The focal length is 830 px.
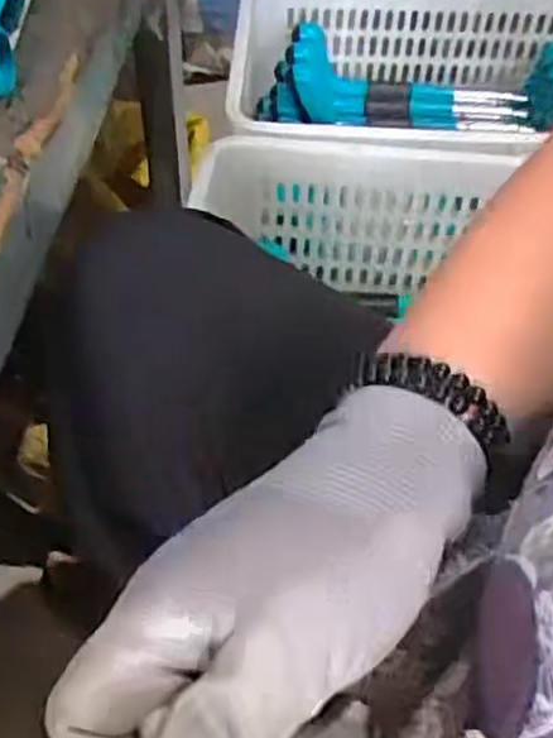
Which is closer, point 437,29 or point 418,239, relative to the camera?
point 418,239

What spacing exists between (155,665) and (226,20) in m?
1.303

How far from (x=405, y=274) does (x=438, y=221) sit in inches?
3.08

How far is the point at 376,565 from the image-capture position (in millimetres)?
226

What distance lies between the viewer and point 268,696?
0.209m

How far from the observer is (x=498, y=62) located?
115.6 cm

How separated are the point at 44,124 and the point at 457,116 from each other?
84.2 cm

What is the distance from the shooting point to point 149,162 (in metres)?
0.840

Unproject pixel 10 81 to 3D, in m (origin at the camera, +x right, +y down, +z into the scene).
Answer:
(-0.122, -0.132, 0.370)

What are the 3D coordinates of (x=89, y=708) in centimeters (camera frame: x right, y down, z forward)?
(-5.1, 9.2, 22.5)

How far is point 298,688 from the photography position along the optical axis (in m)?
0.212

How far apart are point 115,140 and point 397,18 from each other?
493 mm

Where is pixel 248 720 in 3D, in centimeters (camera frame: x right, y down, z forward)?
(-0.7, 8.6, 20.6)

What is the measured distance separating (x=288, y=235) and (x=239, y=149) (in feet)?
0.459

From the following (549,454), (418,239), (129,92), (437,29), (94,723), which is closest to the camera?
(549,454)

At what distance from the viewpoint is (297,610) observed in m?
0.215

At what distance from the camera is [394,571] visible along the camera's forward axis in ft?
0.754

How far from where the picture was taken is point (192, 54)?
1.367m

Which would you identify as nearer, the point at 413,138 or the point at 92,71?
the point at 92,71

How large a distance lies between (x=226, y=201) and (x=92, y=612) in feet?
1.494

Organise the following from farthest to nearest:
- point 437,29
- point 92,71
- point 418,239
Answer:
1. point 437,29
2. point 418,239
3. point 92,71

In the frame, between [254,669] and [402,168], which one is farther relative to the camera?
[402,168]

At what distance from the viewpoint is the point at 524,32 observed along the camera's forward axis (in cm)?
112.5
